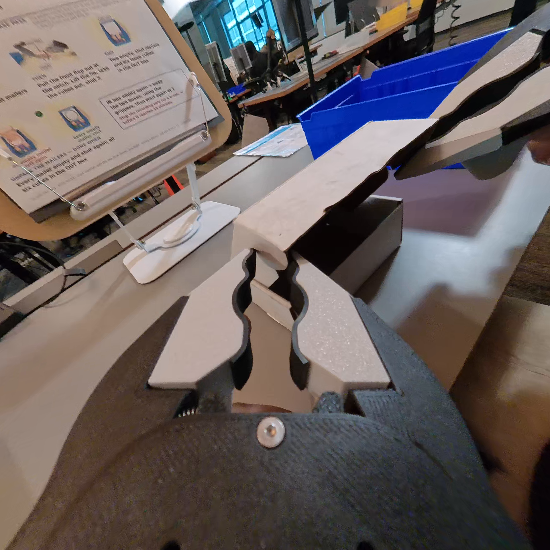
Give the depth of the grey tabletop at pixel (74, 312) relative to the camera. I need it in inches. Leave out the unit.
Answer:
15.4
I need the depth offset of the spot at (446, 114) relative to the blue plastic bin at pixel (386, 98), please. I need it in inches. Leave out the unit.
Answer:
-5.2
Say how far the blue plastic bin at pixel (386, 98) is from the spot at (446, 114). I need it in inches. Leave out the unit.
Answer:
6.8
